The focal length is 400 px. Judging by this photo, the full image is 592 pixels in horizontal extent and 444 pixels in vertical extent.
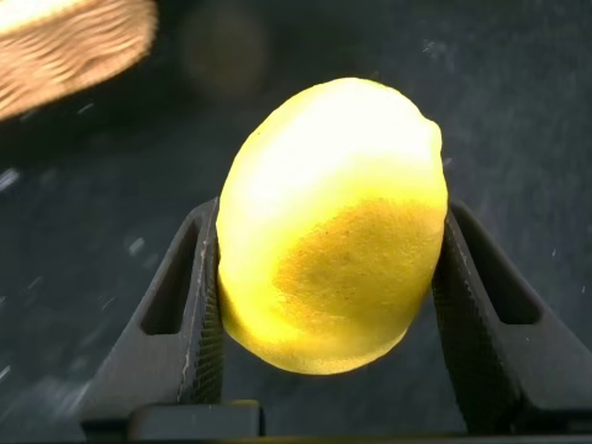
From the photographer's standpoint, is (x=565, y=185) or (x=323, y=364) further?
(x=565, y=185)

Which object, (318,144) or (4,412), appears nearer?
(318,144)

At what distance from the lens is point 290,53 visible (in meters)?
0.19

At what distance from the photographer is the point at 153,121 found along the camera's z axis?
0.17m

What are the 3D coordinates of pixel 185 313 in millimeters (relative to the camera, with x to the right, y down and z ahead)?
(-21, 18, 77)

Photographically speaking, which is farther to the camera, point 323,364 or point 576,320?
point 576,320

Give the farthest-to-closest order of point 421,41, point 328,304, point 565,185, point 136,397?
1. point 565,185
2. point 421,41
3. point 328,304
4. point 136,397

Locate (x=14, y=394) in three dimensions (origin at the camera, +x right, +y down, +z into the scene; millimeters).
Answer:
(-115, 70, 159)

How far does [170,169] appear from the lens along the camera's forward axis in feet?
0.57

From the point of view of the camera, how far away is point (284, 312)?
83 mm

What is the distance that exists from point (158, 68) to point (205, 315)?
13.2 cm

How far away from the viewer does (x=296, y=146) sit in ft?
0.25

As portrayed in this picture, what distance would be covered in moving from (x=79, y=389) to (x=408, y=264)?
0.15 meters

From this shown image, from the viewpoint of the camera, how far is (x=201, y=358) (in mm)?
74

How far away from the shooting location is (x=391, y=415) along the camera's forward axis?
20.9cm

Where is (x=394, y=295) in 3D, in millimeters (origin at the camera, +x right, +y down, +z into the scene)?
(21, 16, 85)

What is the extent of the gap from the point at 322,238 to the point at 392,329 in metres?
0.03

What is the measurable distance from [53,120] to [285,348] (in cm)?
14.0

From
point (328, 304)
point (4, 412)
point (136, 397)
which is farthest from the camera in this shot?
point (4, 412)

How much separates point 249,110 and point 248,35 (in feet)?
0.11

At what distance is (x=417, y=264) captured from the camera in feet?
0.28

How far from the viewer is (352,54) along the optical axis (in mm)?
197

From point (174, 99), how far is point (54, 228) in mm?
74
